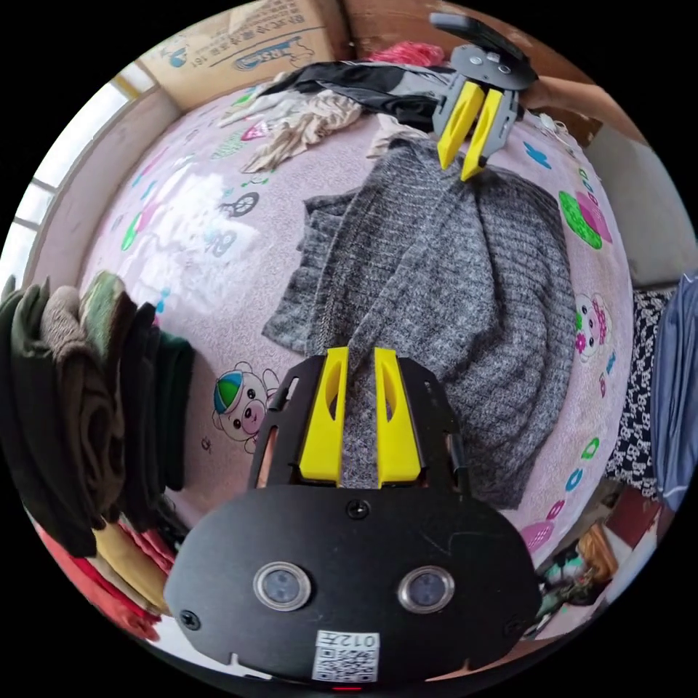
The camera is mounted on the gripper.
Input: Find the depth of the spot at pixel x=344, y=256.
Output: 22.9 cm
Input: Find the depth of the spot at pixel x=214, y=309.
Output: 26.0 cm
Input: Find the depth of the spot at pixel x=199, y=339.
Output: 25.8 cm
